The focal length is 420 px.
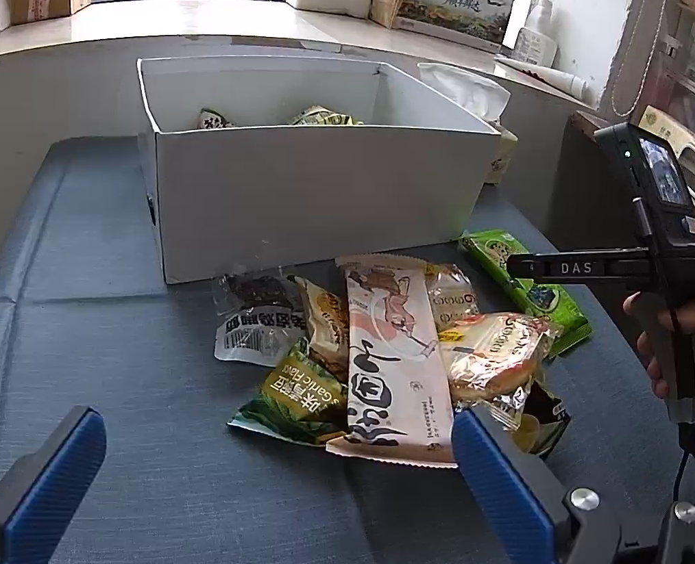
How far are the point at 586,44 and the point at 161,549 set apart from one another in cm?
99.9

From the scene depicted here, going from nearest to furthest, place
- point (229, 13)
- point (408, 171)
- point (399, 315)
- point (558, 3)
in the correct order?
point (399, 315)
point (408, 171)
point (229, 13)
point (558, 3)

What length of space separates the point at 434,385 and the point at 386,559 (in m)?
0.10

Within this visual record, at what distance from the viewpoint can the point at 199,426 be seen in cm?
21.7

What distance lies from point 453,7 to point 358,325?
0.85m

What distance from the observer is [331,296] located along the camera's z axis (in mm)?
284

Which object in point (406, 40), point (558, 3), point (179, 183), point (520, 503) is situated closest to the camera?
point (520, 503)

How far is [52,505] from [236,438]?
16.1 centimetres

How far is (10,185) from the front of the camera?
0.43m

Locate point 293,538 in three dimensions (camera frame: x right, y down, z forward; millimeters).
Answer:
(-23, 130, 184)

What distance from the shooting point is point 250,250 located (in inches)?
11.98

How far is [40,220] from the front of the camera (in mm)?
309

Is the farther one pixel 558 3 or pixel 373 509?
pixel 558 3

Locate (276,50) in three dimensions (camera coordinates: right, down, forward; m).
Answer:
(-0.079, -0.290, 0.463)

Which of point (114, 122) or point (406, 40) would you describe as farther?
point (406, 40)

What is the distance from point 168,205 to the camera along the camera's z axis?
24.7cm

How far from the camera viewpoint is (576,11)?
661 millimetres

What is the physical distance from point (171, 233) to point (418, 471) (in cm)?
21.8

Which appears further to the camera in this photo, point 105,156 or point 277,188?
point 105,156

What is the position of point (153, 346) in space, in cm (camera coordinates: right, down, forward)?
(-12.4, 4.2, 24.9)

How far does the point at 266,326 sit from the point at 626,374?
1.099 feet

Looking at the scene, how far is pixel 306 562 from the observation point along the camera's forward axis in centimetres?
17.6

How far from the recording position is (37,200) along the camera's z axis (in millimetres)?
329
